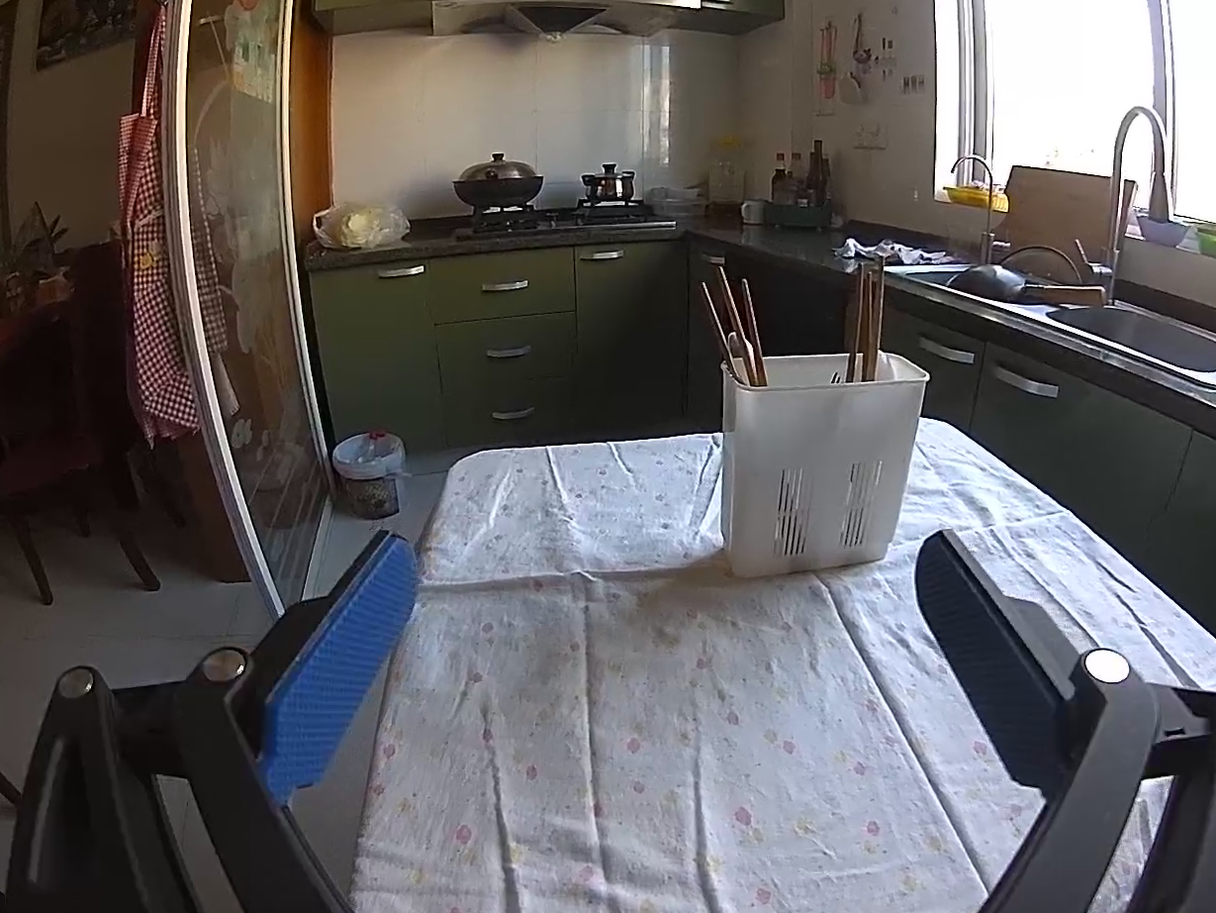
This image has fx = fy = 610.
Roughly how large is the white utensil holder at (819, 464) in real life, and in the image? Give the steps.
True size ~ 16.2 cm
Edge pixels: (824, 355), (824, 567)
Size in the image = 567 - 355 = 212 px
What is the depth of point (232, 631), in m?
1.139
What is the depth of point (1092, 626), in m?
0.341
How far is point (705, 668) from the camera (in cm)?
35.1
